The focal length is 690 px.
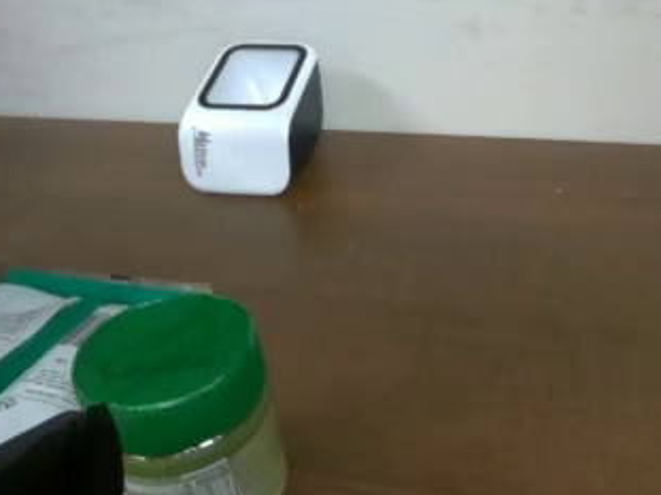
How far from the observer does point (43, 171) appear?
2.085 ft

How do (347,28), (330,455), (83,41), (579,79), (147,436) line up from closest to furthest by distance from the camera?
(147,436), (330,455), (579,79), (347,28), (83,41)

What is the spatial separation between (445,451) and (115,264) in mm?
272

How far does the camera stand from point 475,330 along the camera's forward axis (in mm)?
384

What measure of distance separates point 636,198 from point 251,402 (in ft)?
1.153

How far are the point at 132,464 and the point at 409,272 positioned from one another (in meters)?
0.225

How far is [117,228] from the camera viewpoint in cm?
53.0

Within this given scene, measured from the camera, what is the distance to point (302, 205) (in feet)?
1.750

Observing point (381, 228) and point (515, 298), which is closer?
point (515, 298)

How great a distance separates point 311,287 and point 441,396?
0.125 meters

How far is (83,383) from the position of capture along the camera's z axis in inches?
10.11

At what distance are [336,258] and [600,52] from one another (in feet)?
0.918

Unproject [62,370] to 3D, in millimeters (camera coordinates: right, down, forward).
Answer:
(-129, 60, 371)

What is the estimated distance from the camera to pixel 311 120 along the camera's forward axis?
23.07 inches

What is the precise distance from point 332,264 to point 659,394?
218mm

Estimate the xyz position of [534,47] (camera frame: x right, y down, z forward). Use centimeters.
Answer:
(17.0, -16.6, 54.7)

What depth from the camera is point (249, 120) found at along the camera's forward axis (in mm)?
530

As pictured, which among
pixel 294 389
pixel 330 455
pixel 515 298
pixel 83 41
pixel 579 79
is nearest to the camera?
pixel 330 455

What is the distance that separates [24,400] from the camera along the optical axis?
355 mm

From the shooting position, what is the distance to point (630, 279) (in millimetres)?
405

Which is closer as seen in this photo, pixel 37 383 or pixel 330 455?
pixel 330 455

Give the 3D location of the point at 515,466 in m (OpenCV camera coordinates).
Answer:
(0.083, 0.097, 0.303)

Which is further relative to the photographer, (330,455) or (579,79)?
(579,79)
